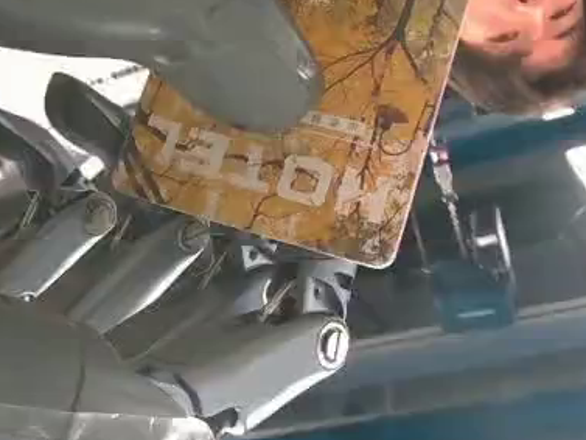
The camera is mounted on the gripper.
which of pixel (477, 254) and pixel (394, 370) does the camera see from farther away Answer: pixel (394, 370)
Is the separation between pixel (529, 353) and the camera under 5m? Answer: yes
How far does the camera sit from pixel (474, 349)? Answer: 2.49m
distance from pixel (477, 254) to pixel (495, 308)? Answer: 0.19m
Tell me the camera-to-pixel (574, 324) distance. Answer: 2.39m
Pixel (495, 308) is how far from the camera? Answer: 2.24m
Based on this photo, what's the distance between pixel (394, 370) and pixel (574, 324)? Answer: 0.68m
